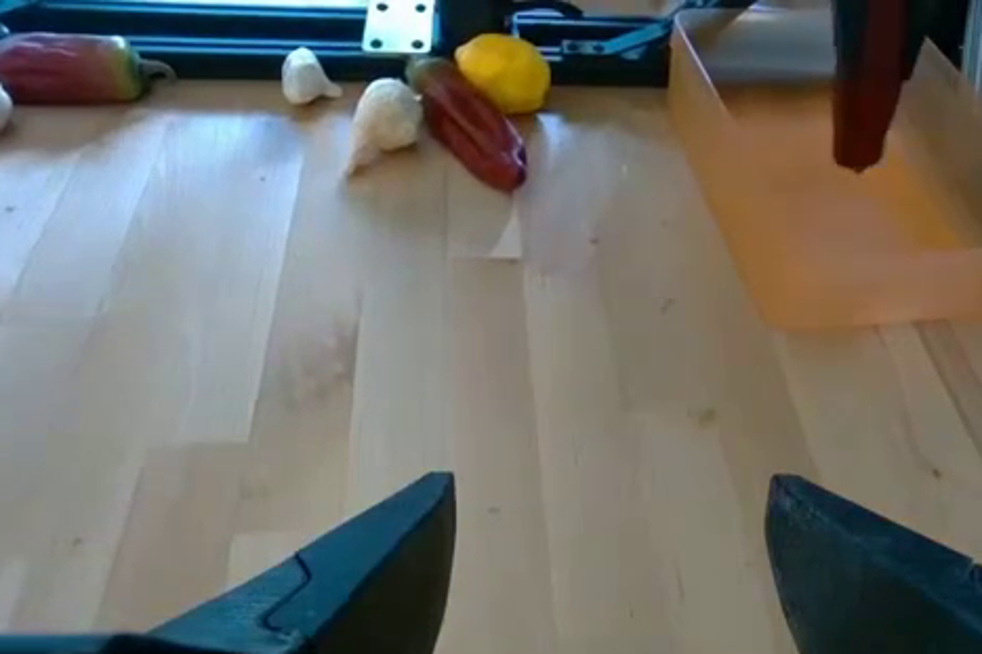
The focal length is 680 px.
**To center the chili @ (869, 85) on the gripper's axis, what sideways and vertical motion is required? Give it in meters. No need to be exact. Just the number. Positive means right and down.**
+0.15, -0.08

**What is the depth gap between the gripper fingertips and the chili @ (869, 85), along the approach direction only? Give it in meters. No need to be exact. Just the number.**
0.28

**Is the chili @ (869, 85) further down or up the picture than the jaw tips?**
up

